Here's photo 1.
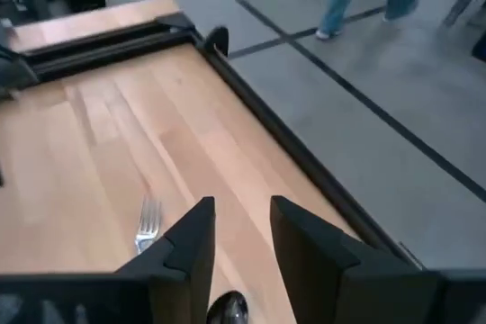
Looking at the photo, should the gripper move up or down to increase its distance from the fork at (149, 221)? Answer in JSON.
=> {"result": "up"}
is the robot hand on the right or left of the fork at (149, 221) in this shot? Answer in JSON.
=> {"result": "right"}
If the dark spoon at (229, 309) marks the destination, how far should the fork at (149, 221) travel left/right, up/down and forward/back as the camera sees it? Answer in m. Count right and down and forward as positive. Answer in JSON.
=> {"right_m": 0.091, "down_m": 0.071, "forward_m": -0.061}
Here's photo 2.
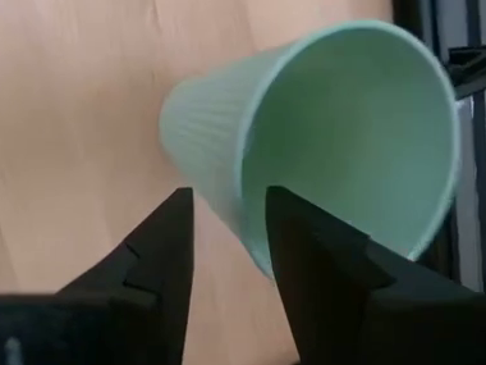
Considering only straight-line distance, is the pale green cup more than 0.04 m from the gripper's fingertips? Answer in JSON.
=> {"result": true}
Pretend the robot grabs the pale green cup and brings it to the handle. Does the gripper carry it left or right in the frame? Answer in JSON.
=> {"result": "right"}
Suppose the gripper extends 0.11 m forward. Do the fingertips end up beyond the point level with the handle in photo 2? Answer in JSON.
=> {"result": false}
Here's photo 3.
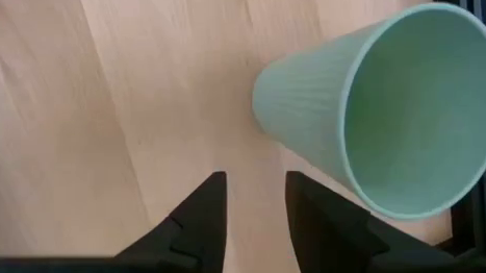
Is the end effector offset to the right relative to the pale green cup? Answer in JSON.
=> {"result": false}
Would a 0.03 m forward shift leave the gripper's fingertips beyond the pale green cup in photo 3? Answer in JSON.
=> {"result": true}
